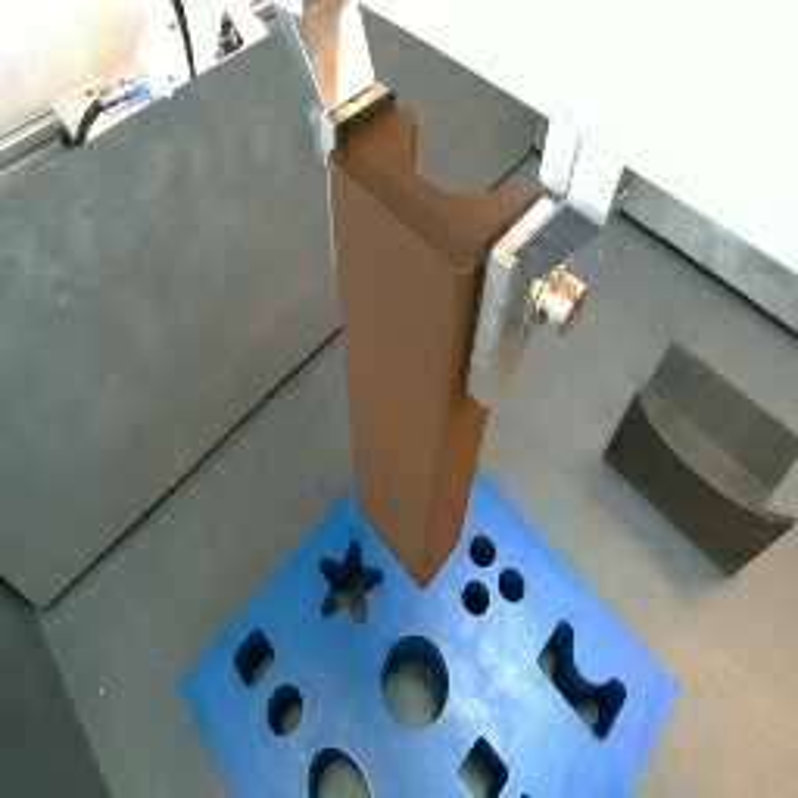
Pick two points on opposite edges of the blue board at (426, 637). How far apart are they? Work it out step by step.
True size ≈ 27.0 cm
Endpoints: (219, 637), (634, 637)
Size in pixels = 634 - 219 = 415 px
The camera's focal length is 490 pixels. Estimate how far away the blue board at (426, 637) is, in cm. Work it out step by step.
Distance = focal length · true size / size in pixels = 490 · 27.0 / 415 = 31.9 cm
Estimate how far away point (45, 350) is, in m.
0.358
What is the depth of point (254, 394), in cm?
44.6
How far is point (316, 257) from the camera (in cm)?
47.0
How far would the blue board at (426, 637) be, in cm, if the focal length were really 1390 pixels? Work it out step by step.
Distance = focal length · true size / size in pixels = 1390 · 27.0 / 415 = 90.4 cm
